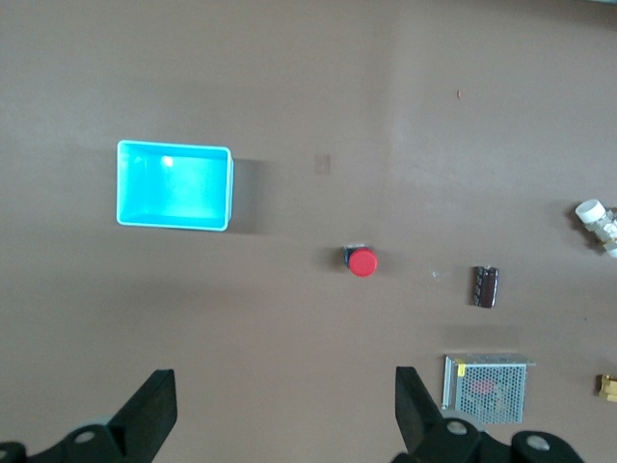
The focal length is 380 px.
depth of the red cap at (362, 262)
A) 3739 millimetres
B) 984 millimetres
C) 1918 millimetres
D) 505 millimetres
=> D)
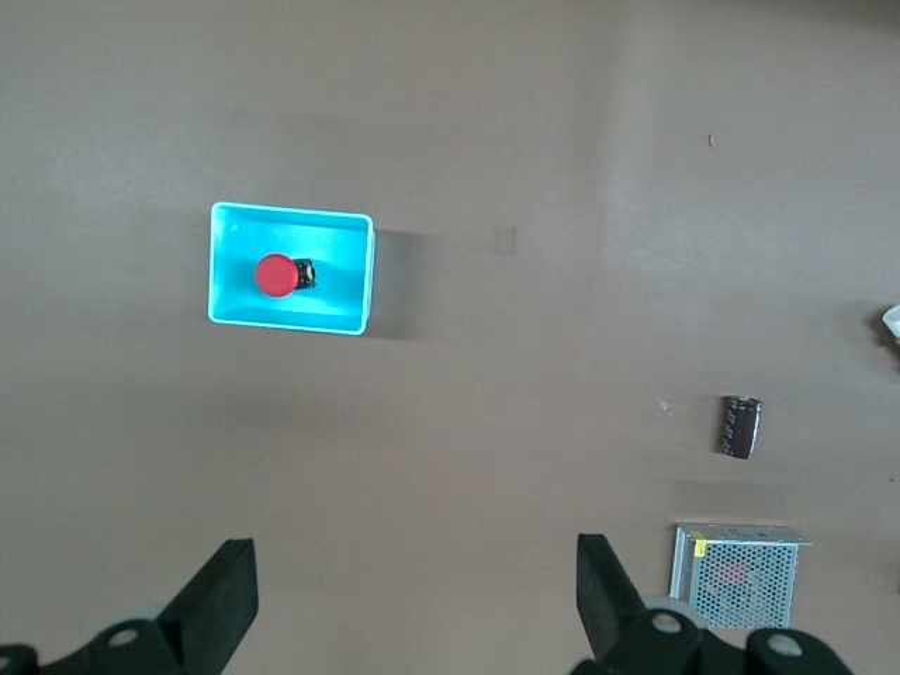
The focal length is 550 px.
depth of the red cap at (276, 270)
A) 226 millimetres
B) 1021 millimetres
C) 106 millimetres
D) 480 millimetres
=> D)
